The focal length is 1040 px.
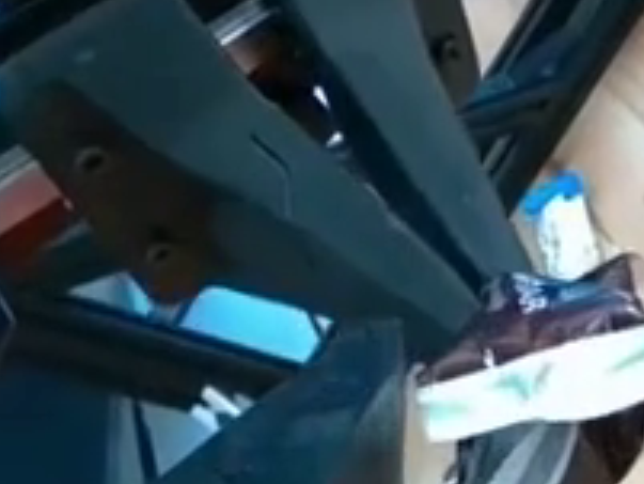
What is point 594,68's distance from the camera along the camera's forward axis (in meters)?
0.548

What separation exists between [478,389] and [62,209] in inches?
3.84

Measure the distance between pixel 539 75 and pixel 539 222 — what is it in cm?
8.4

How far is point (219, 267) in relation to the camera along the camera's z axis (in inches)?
7.14

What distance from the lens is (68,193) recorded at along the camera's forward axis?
164 millimetres

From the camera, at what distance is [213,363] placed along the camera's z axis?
0.592 metres

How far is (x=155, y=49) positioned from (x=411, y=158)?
40mm

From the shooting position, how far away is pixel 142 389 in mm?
581

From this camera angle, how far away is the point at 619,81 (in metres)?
0.537

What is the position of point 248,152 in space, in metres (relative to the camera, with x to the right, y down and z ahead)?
(-0.010, -0.013, 0.148)

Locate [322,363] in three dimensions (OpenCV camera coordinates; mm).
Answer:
(0, 11, 95)

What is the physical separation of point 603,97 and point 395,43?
1.382ft

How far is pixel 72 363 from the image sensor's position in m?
0.556

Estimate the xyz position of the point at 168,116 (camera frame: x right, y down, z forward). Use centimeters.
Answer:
(-2.1, -1.8, 15.1)

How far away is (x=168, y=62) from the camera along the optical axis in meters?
0.152

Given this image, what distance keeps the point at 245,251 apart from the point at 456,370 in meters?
0.059

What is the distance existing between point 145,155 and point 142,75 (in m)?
0.011

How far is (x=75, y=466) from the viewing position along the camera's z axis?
3.317 meters
